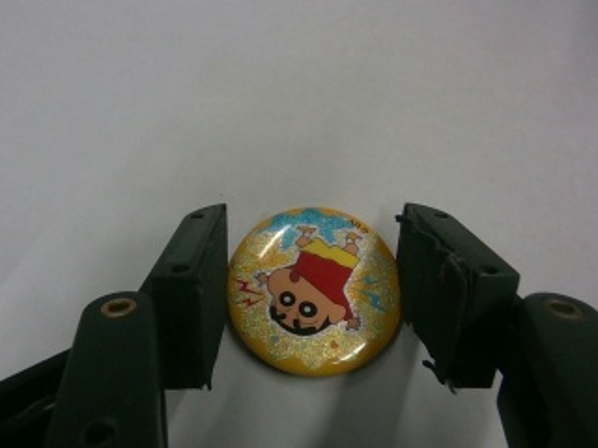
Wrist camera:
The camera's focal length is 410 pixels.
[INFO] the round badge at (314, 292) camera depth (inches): 3.5
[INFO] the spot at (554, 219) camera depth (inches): 4.7
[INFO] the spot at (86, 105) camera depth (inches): 5.3
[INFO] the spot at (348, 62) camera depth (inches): 5.8
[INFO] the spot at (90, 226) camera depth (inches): 4.5
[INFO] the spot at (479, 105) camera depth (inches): 5.5
